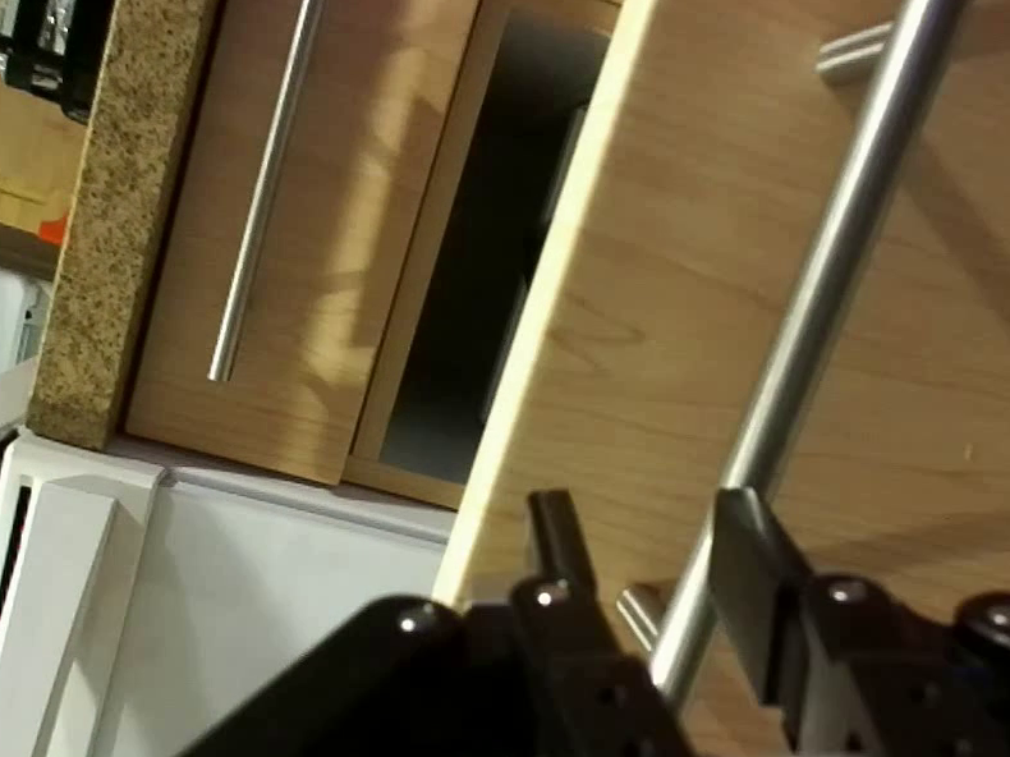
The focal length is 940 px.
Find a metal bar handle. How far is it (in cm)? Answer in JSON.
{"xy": [804, 342], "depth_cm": 18.0}
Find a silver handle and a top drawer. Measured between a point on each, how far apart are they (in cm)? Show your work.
Silver handle: pixel (298, 60), depth ≈ 45.7 cm
Top drawer: pixel (270, 418), depth ≈ 52.9 cm
Offset across the image ≈ 17.4 cm
Depth offset = 52.9 - 45.7 = 7.2 cm
Distance = √(offset across the image² + depth offset²) = √(17.4² + 7.2²) = 18.8 cm
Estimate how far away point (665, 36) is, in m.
0.194
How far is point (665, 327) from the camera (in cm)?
20.8
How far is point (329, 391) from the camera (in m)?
0.531
